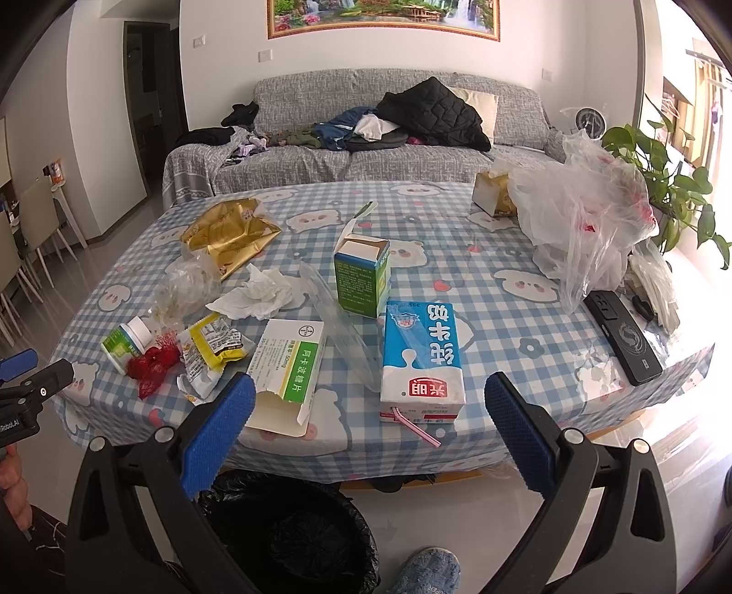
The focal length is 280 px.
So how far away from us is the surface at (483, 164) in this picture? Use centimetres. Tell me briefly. In camera coordinates, the surface at (483, 164) has a depth of 107.0cm.
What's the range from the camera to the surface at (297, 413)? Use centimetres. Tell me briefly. Relative to the camera, the surface at (297, 413) sits at a depth of 21.1cm.
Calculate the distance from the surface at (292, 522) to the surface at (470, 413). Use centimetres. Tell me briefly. The real-world distance between the surface at (292, 522) and the surface at (470, 413) is approximately 43.4cm.
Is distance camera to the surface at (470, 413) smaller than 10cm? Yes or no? No.
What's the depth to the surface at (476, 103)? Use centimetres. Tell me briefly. The range from the camera to the surface at (476, 103) is 126.8cm.
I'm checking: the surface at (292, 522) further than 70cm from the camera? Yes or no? No.
